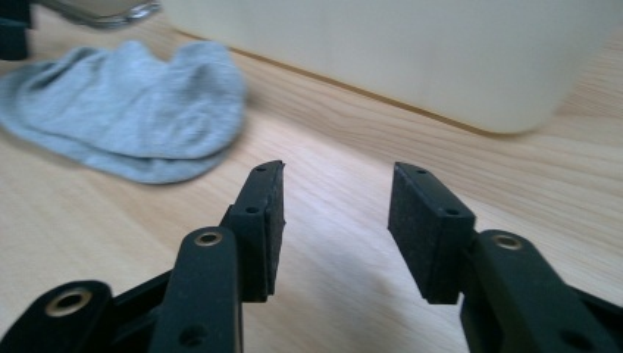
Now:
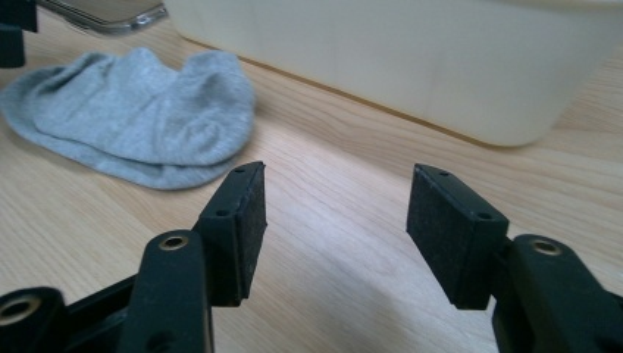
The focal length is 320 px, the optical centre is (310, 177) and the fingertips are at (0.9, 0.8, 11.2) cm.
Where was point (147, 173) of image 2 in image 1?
[135, 167]
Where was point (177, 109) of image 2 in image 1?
[166, 102]
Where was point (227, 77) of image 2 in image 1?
[216, 67]
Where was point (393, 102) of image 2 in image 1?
[389, 91]
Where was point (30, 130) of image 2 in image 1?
[21, 126]
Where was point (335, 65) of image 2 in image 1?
[327, 53]
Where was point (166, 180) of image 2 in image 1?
[155, 174]
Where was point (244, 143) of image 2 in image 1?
[235, 135]
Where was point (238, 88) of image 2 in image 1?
[228, 79]
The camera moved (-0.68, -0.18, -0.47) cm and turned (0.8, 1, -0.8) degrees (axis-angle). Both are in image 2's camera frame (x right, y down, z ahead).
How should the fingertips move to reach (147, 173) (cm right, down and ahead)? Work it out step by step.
In image 1: (135, 167)
Lens distortion: small
With the camera's turn undone = (135, 167) rotated by (-0.8, -1, 0.8) degrees = (128, 169)
Disparity in x = 128 - 147 = -19 px
Pixels from centre = 128 - 310 = -182 px
Depth = (focal length · move right - pixels from centre · move ahead) / disparity = (320 · (-0.68) - (-182) · (-0.47)) / (-19) = (-217.6 - 85.54) / (-19) = -303.14 / (-19) = 16.0 cm
Right of the camera = (x - centre x) · depth / focal length = (147 - 310) · 16.0 / 320 = -8.2 cm
Down from the camera = (y - centre y) · depth / focal length = (173 - 177) · 16.0 / 320 = -0.2 cm
From the fingertips = (right, down, depth) - fingertips = (-8.2, -0.2, 16.0) - (0.9, 0.8, 11.2) = (-9.1, -1.0, 4.8) cm
Would the fingertips close on that exact spot? no
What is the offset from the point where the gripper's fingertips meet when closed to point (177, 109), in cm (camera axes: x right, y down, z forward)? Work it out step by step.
In image 1: (166, 102)
Lens distortion: small
With the camera's turn undone = (166, 102) rotated by (-0.8, -1, 0.8) degrees = (161, 104)
Disparity in x = 161 - 177 = -16 px
Pixels from centre = 161 - 310 = -149 px
Depth = (focal length · move right - pixels from centre · move ahead) / disparity = (320 · (-0.68) - (-149) · (-0.47)) / (-16) = (-217.6 - 70.03) / (-16) = -287.63 / (-16) = 18.0 cm
Right of the camera = (x - centre x) · depth / focal length = (177 - 310) · 18.0 / 320 = -7.5 cm
Down from the camera = (y - centre y) · depth / focal length = (109 - 177) · 18.0 / 320 = -3.8 cm
From the fingertips = (right, down, depth) - fingertips = (-7.5, -3.8, 18.0) - (0.9, 0.8, 11.2) = (-8.4, -4.6, 6.8) cm
Would the fingertips close on that exact spot? no
